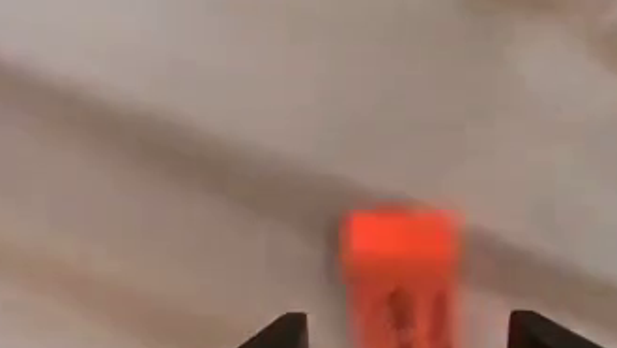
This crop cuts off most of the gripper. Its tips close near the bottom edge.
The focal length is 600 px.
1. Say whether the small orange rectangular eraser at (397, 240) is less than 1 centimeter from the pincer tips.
No.
